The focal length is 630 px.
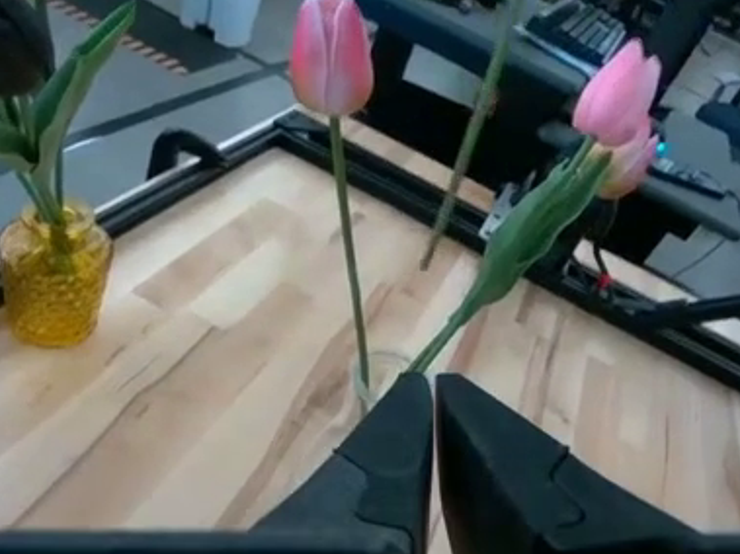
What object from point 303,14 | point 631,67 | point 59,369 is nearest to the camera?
point 303,14

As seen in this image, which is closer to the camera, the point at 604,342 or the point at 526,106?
the point at 604,342

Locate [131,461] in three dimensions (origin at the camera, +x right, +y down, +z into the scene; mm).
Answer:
(-154, 120, 408)

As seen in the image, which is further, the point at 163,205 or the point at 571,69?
the point at 571,69

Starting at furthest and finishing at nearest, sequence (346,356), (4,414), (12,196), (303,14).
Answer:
1. (12,196)
2. (346,356)
3. (4,414)
4. (303,14)

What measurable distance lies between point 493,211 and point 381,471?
0.78m

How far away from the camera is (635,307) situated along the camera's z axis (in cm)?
73.9

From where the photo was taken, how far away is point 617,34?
126.2cm

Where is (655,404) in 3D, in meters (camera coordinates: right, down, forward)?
(0.297, 0.133, 0.651)

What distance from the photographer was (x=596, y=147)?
302 millimetres

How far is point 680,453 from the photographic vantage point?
1.976 ft

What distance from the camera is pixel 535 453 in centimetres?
7.4

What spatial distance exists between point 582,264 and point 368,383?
51.8cm

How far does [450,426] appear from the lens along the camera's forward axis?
8.6 cm

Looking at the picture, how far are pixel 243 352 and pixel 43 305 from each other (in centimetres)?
15.2

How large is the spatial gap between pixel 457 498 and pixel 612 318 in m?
0.71

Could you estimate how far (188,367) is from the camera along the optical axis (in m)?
0.48

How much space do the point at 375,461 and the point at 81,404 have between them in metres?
0.41

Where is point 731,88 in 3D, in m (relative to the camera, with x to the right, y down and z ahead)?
(2.044, -1.065, 3.548)

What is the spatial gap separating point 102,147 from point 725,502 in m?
2.13

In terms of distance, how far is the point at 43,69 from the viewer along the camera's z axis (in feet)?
0.79

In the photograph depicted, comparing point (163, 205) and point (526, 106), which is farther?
point (526, 106)

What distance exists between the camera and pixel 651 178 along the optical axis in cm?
100.5
